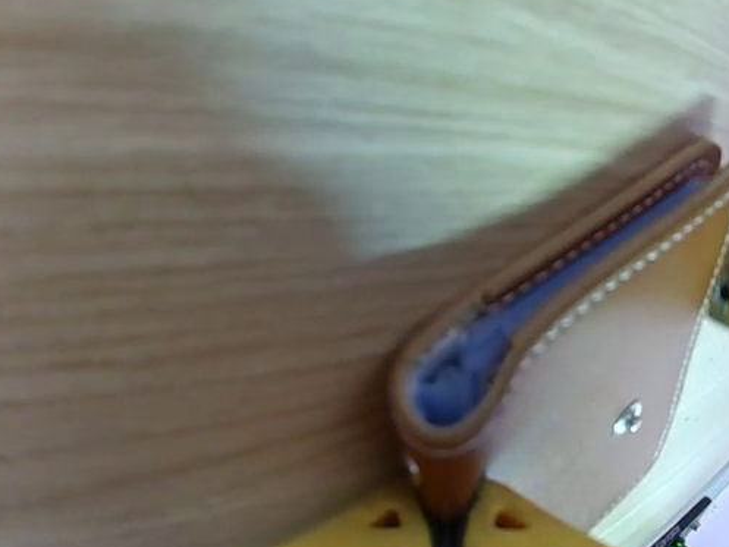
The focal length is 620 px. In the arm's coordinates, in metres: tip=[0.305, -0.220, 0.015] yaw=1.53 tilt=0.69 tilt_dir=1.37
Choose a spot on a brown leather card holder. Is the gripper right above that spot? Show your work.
Brown leather card holder: at (609, 364)
Spot straight below the gripper: (417, 474)
Error right in the picture ~ 0.030 m
Error up in the picture ~ 0.015 m
Picture right, in the arm's axes = (cos(yaw), sin(yaw)) = (cos(1.53), sin(1.53)) = (0.041, 0.999)
Picture up, in the arm's axes = (-sin(yaw), cos(yaw)) = (-0.999, 0.041)
Move = error right * picture right + error up * picture up = 0.030 * (0.041, 0.999) + 0.015 * (-0.999, 0.041) = (-0.014, 0.031) m
Goal = tip + move = (0.305, -0.220) + (-0.014, 0.031) = (0.291, -0.189) m
Length of the move = sqrt((-0.014)**2 + 0.031**2) = 0.034 m
Lined up (within 0.02 m)? 0.034 >= 0.02, so no
